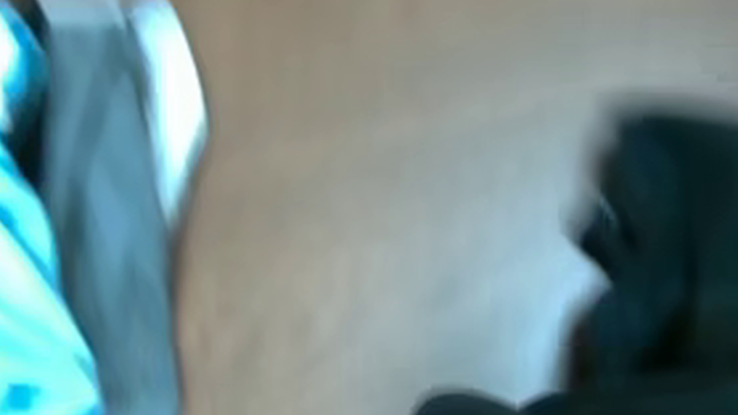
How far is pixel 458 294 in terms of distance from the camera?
48.7 centimetres

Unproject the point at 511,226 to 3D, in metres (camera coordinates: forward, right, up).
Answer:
(0.494, 0.083, -0.011)

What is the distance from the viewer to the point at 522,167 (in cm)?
50.4

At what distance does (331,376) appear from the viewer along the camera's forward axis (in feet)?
1.587

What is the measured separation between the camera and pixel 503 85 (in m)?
0.519

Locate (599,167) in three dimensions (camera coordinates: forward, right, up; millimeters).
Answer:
(496, 134, 23)

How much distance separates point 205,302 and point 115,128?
0.383 feet

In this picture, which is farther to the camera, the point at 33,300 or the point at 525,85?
the point at 525,85

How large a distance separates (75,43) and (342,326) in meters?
0.209

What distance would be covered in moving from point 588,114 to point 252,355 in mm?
241

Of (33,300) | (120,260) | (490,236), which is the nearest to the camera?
(33,300)

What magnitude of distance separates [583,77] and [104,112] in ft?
0.899

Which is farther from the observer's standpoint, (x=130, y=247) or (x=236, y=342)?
(x=236, y=342)

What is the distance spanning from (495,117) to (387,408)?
7.17 inches

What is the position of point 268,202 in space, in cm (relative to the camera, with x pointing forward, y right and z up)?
(51.9, -6.0, 0.3)

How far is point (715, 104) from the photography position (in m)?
0.498

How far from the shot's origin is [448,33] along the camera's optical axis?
0.535 meters

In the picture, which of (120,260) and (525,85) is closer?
(120,260)

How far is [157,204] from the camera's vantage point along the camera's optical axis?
46.3 centimetres

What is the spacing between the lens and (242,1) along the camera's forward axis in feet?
1.840

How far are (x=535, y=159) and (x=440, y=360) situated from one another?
13.0 centimetres

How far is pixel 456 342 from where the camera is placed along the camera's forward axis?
480mm

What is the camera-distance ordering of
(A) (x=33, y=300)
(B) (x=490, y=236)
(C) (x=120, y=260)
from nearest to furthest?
(A) (x=33, y=300) < (C) (x=120, y=260) < (B) (x=490, y=236)
